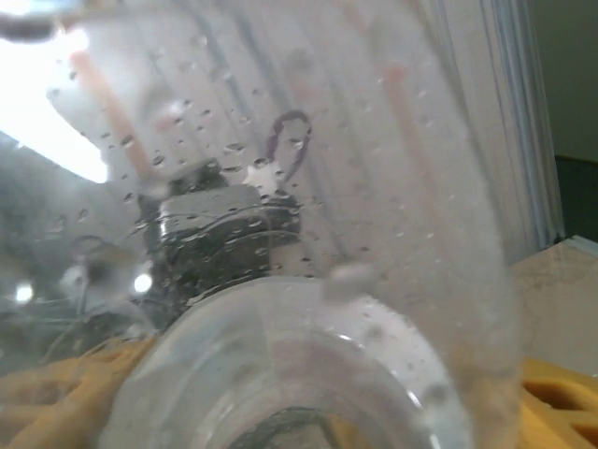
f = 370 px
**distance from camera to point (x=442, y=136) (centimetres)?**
77.2

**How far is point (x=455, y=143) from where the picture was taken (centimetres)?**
77.8

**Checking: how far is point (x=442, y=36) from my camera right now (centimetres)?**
70.3

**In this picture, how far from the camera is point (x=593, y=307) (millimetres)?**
630

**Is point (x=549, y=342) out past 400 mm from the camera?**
Yes.

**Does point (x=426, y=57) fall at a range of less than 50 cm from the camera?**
No.

